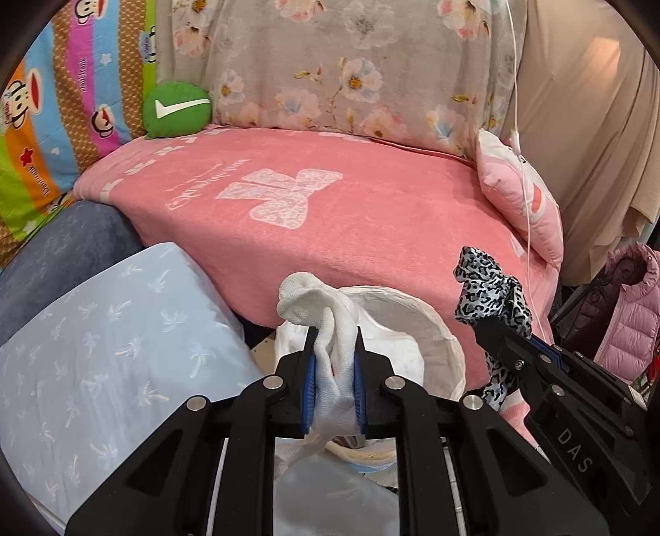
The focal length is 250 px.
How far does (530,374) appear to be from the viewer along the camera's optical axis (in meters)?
0.08

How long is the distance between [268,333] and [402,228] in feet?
1.23

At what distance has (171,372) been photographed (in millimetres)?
256

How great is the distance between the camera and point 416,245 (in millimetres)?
434

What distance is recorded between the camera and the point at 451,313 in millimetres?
373

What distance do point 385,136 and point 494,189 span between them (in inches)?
19.92

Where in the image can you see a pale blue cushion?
(103,351)

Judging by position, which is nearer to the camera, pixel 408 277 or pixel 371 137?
pixel 408 277

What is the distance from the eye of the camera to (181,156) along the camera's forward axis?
26.20 inches

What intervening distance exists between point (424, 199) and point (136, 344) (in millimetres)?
636

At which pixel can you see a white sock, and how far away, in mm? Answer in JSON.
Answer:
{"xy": [326, 313], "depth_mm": 107}

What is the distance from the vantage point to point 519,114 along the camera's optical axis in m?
0.56

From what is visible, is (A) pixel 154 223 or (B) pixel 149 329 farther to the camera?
(A) pixel 154 223

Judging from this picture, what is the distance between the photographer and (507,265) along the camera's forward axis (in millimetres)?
427

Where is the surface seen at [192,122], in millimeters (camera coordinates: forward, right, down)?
(879, -655, -673)

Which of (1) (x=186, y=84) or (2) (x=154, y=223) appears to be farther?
(1) (x=186, y=84)

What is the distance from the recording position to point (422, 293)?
1.224ft

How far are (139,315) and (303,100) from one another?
2.987ft

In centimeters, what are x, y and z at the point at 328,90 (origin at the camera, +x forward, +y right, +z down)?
(76.5, -2.7, -65.7)
